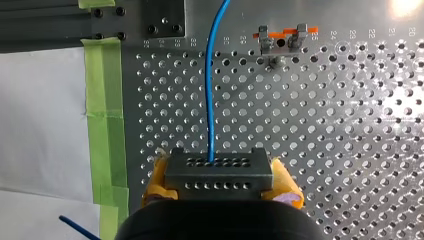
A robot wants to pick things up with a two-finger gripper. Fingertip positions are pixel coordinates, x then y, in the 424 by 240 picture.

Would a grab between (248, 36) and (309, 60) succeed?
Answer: Yes

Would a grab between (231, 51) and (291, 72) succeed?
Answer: No

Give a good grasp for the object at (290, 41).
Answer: [[284, 62], [285, 17]]

